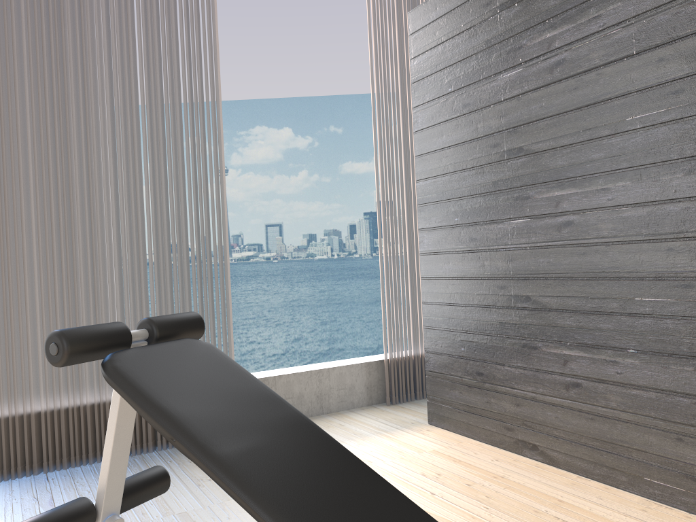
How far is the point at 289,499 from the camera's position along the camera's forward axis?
1.15 metres

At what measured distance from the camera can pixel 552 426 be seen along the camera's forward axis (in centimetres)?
242

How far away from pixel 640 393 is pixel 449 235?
3.76 ft

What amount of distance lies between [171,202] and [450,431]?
178 cm

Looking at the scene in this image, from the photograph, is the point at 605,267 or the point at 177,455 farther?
the point at 177,455

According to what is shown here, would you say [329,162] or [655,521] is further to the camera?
[329,162]

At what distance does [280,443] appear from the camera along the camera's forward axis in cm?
130

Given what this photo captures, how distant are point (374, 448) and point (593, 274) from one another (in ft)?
4.11

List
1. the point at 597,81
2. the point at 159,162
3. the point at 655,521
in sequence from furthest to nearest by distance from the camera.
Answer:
the point at 159,162
the point at 597,81
the point at 655,521

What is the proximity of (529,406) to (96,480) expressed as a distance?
1843 millimetres

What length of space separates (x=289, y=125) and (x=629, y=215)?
31.3m

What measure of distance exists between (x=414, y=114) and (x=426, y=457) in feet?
5.53

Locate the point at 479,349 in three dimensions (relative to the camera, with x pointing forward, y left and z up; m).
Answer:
(2.77, -0.60, -0.40)

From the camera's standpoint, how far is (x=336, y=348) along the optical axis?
32.3 metres

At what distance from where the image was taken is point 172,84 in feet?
9.81

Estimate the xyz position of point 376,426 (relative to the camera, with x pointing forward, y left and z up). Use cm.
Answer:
(314, -15, -86)

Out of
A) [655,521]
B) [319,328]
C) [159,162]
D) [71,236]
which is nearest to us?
[655,521]

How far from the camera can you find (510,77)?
2534mm

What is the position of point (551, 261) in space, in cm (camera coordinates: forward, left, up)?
(239, -81, 0)

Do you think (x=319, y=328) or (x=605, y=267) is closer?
(x=605, y=267)

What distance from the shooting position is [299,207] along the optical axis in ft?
106

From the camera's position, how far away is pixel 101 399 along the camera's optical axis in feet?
9.11

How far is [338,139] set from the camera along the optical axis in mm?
32348
